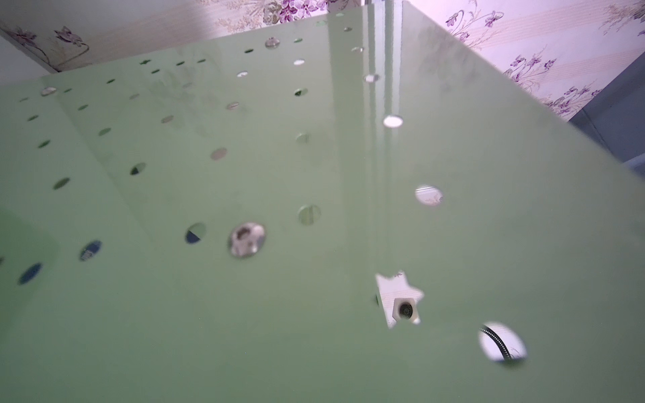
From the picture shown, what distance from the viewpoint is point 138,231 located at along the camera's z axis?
6.4cm

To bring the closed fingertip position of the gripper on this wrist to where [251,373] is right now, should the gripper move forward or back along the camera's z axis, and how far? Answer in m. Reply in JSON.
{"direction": "back", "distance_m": 0.055}

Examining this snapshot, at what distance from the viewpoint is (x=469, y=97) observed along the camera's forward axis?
0.248ft

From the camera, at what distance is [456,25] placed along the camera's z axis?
34.7cm

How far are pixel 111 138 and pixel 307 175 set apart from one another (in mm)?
95

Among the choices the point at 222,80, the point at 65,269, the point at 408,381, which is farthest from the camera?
the point at 222,80

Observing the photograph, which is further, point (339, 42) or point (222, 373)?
point (339, 42)

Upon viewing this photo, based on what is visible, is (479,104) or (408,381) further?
(479,104)

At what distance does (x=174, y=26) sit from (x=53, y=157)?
0.269 metres

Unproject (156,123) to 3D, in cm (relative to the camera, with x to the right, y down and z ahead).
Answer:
(-7.2, -3.2, 10.1)

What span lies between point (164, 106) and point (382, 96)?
0.333 ft

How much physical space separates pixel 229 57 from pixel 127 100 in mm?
59

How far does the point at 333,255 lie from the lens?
50 millimetres

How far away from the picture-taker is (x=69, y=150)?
9.8cm

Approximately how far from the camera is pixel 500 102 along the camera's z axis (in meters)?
0.071

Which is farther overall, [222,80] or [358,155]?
[222,80]

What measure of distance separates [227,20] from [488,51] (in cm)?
42.8

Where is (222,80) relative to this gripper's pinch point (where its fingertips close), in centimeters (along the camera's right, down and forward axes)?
(-4.9, -10.8, 2.3)

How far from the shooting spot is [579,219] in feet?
0.151

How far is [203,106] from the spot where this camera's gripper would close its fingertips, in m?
0.104

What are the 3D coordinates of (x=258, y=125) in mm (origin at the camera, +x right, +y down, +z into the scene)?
(-23, -26, 86)

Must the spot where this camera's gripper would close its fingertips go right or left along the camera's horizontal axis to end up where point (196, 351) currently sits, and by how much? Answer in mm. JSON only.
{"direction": "left", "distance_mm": 22}

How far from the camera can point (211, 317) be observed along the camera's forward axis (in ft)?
0.151

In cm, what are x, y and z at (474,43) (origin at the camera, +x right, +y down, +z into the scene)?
(26.3, -24.3, 37.8)

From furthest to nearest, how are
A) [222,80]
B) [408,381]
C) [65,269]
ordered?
1. [222,80]
2. [65,269]
3. [408,381]

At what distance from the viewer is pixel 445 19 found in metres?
0.337

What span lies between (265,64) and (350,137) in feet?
0.255
